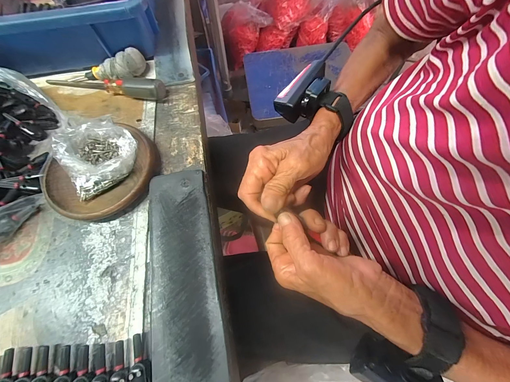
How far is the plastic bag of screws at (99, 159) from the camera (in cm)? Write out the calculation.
Edges: (70, 116), (114, 186)
Physical size ≈ 8.7 cm
Apparent size = √((114 - 70)² + (186 - 116)²) = 83 px
Focal length ≈ 230 px
Depth = focal length × physical size / apparent size = 230 × 8.7 / 83 = 24.1 cm
